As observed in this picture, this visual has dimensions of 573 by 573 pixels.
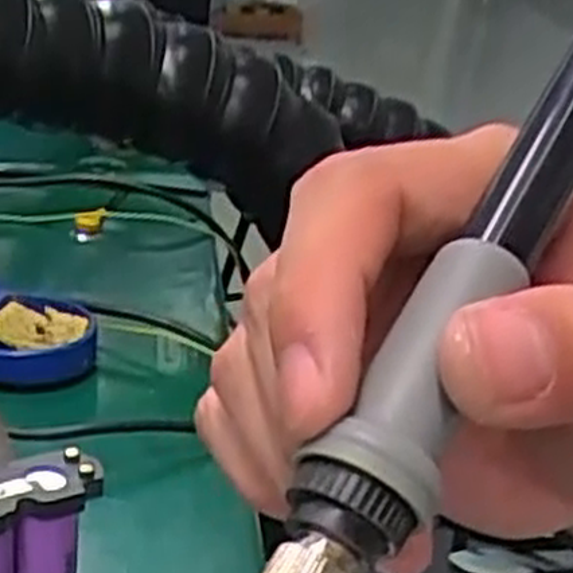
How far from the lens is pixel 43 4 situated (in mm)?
560

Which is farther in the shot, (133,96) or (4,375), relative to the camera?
(133,96)

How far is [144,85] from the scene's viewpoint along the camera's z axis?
583mm

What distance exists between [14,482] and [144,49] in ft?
1.131

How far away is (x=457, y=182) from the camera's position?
19.5cm

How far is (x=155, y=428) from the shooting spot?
1.507 feet

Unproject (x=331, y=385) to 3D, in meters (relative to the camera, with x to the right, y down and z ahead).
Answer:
(0.007, 0.015, 0.162)

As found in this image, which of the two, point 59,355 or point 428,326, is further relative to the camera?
point 59,355

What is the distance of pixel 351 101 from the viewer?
985mm

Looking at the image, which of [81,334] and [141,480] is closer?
[141,480]

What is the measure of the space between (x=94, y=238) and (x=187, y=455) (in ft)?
0.992

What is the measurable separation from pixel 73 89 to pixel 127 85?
3.2cm

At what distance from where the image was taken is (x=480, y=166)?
0.199m

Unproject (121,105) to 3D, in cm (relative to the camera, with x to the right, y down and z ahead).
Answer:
(-8.9, -9.7, 57.8)

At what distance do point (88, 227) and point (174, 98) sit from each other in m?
0.174

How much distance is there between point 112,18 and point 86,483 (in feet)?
1.132

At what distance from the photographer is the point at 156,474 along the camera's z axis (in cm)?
46.2

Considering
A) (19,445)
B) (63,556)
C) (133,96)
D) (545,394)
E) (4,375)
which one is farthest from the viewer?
(133,96)

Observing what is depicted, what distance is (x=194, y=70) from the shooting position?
597 millimetres

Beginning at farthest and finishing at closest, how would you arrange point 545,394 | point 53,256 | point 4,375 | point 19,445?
point 53,256
point 4,375
point 19,445
point 545,394

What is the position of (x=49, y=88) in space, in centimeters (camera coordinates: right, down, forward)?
(-12.3, -10.3, 55.4)

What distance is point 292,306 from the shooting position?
0.546ft
